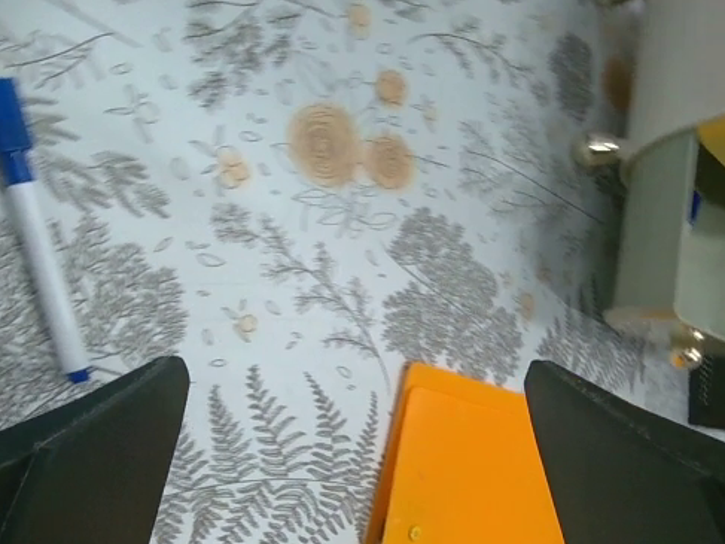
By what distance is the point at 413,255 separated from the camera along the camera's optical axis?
318mm

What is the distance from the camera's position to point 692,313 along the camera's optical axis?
0.460m

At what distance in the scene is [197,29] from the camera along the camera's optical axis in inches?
9.60

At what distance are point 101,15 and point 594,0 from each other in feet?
1.185

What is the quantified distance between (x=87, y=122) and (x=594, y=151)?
0.326 meters

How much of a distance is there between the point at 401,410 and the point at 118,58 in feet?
0.680

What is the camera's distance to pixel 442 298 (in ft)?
1.089

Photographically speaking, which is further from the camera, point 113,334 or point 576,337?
point 576,337

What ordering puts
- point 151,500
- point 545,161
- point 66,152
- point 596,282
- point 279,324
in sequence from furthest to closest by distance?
1. point 596,282
2. point 545,161
3. point 279,324
4. point 66,152
5. point 151,500

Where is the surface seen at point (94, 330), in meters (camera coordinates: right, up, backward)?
(-0.100, -0.022, -0.215)

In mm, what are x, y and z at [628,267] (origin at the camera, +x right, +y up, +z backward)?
(161, 2, -351)

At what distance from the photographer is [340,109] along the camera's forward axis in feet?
0.949

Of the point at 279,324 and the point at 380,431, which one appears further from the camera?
the point at 380,431

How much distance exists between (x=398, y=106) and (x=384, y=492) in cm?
20.3

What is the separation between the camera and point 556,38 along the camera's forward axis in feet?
1.331

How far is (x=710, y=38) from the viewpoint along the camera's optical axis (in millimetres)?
329

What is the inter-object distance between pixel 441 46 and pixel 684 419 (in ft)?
1.364

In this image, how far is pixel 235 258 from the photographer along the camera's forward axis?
252mm

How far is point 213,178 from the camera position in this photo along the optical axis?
0.809 ft

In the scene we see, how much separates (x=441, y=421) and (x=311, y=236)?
12.7cm

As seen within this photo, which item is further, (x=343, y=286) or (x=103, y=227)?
(x=343, y=286)

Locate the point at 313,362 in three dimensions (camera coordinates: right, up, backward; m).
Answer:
(-0.023, -0.043, -0.276)

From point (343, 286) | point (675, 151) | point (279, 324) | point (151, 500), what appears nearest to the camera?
point (151, 500)
